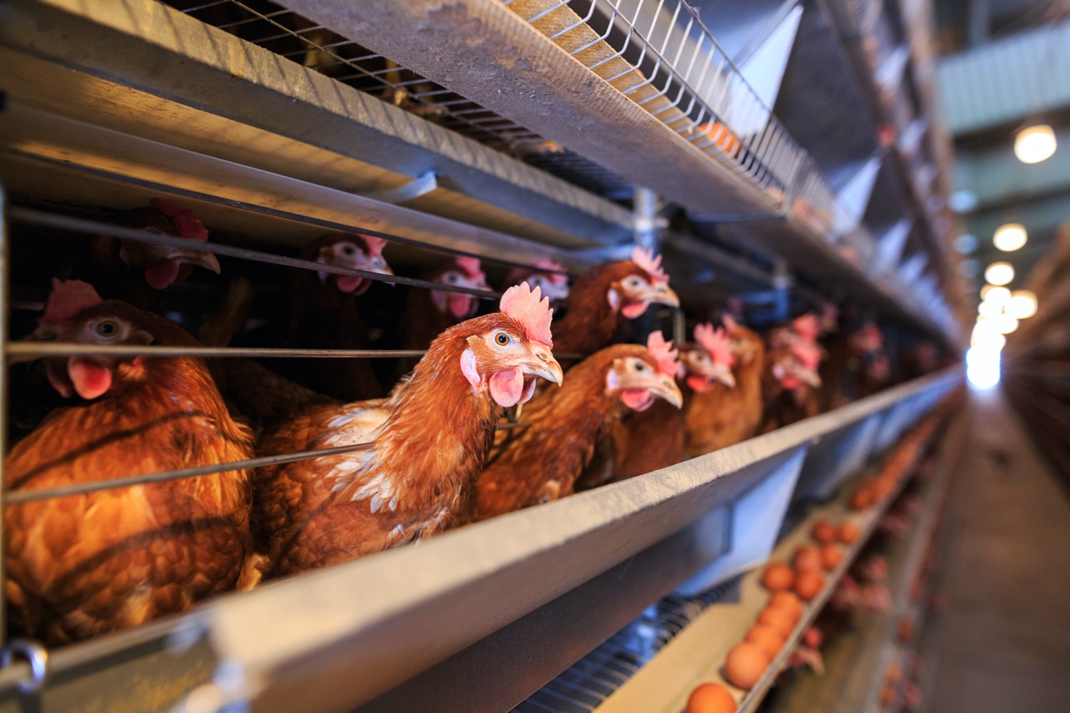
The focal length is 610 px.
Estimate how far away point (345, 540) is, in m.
0.59
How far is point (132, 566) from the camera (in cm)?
48.7
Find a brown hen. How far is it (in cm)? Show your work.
Location: (113, 441)
Edges: (109, 631), (138, 310)
Apparent size = √((138 - 109)² + (631 - 310)²) = 322 px
Real size ≈ 26.9 cm
Depth = focal length · real size / apparent size = 610 · 26.9 / 322 = 51.0 cm
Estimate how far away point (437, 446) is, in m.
0.60
